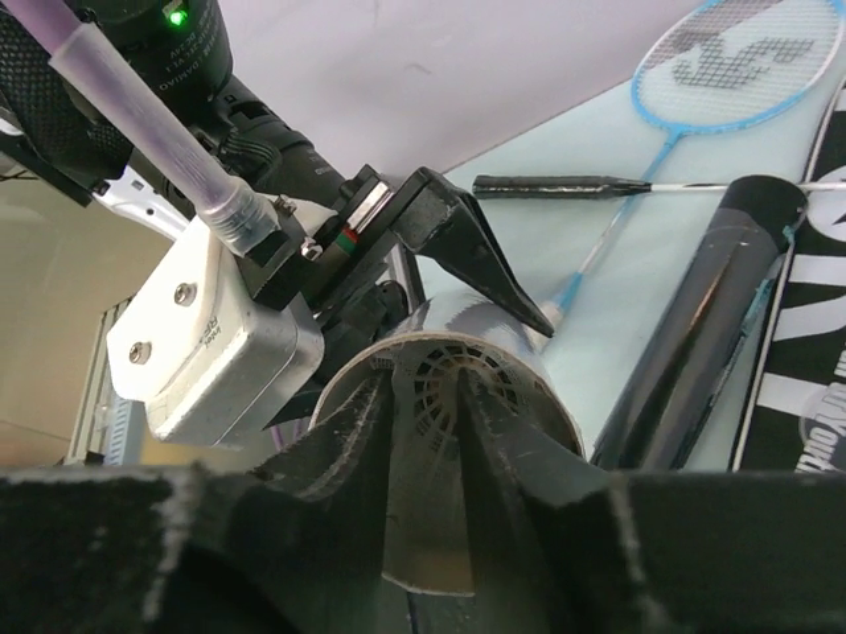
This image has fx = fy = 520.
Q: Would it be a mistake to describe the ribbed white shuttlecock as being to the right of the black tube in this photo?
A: Yes.
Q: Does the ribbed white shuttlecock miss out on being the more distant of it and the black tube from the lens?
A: Yes.
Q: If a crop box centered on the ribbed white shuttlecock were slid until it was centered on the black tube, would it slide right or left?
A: Right.
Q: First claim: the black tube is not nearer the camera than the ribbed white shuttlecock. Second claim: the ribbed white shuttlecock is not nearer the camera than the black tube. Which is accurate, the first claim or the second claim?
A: The first claim.
